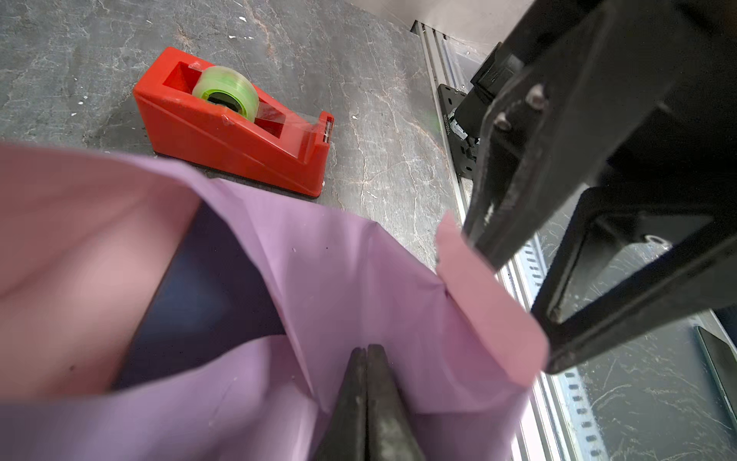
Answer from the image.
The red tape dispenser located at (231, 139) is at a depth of 21.8 cm.
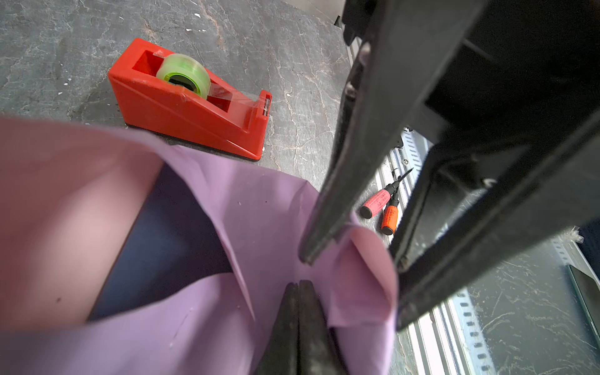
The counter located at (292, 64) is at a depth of 41.2 cm.
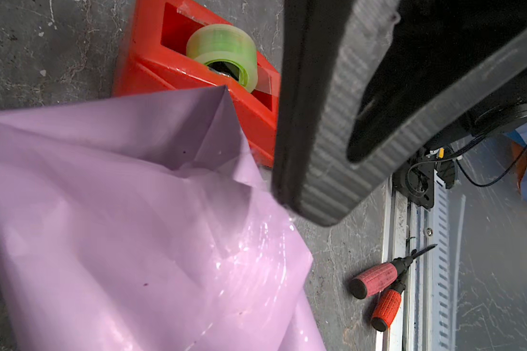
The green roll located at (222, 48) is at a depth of 19.7 cm.
